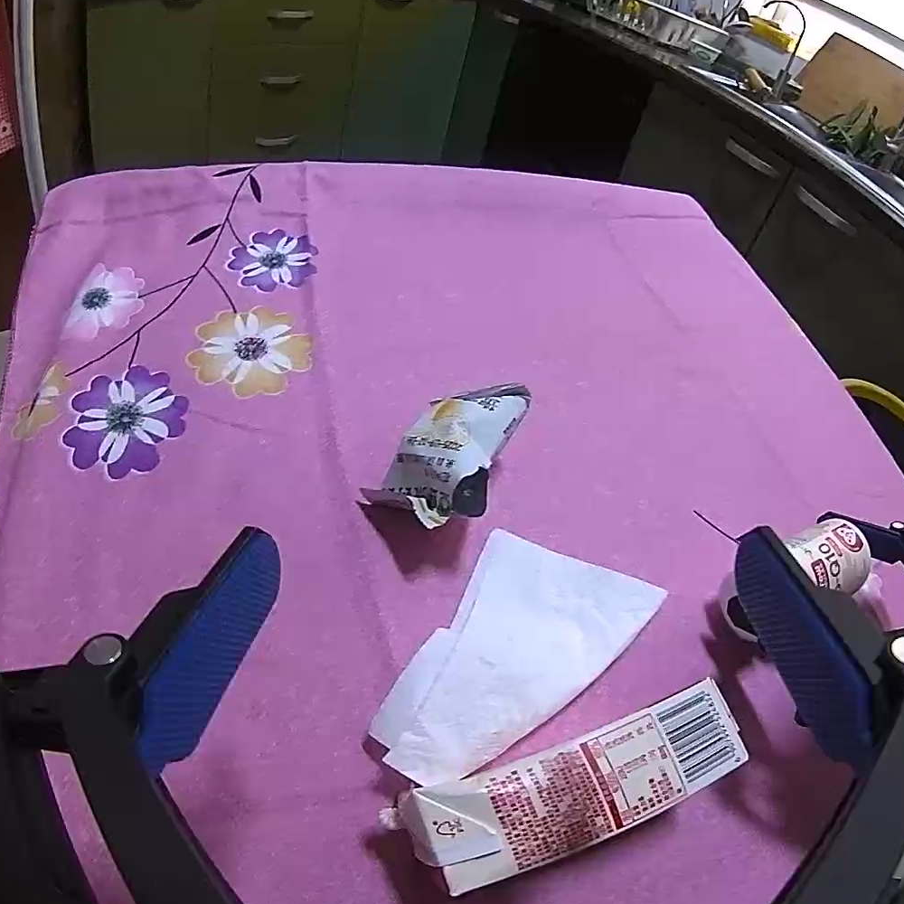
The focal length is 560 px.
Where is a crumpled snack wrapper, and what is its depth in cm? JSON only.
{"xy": [452, 456], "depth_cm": 22.2}
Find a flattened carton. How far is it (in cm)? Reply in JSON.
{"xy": [573, 783], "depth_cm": 13.2}
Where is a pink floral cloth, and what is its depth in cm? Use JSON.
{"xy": [475, 293], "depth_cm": 36.8}
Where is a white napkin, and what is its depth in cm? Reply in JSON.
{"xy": [521, 654], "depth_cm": 19.4}
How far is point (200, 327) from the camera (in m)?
0.286
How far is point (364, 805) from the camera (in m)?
0.150
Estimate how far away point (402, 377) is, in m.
0.300
